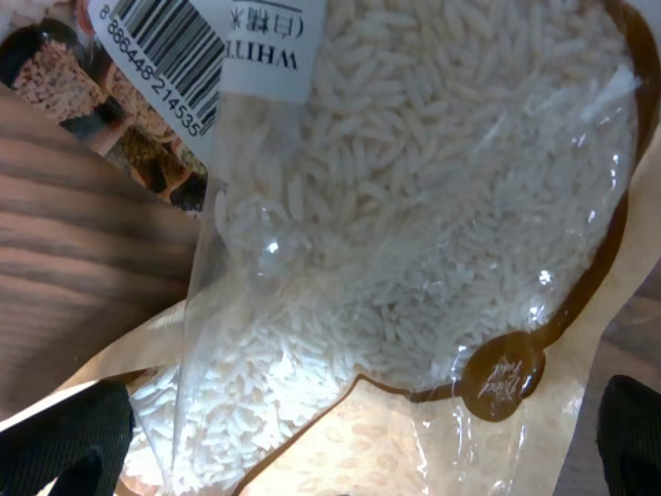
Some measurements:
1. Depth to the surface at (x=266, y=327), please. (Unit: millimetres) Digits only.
89
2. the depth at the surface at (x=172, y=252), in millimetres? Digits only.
115
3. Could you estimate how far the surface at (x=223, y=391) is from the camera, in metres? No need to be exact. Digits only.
0.10
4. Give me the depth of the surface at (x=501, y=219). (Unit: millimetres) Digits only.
86
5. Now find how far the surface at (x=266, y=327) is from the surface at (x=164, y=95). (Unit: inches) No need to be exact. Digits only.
2
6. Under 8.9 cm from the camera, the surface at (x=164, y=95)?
yes
